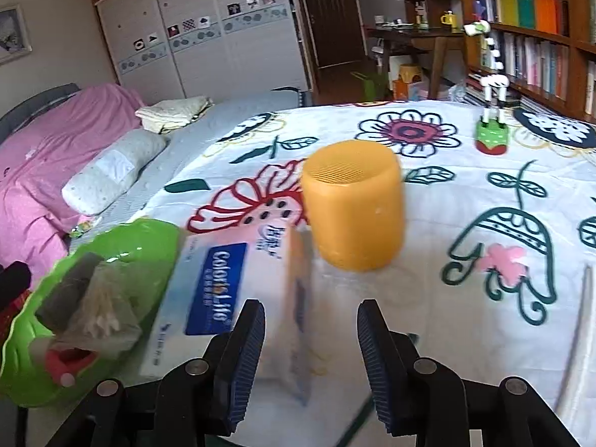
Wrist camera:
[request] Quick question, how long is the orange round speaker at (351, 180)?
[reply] 10cm
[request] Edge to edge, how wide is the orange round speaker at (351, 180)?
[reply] 7cm
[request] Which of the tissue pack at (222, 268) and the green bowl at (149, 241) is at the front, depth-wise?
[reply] The tissue pack
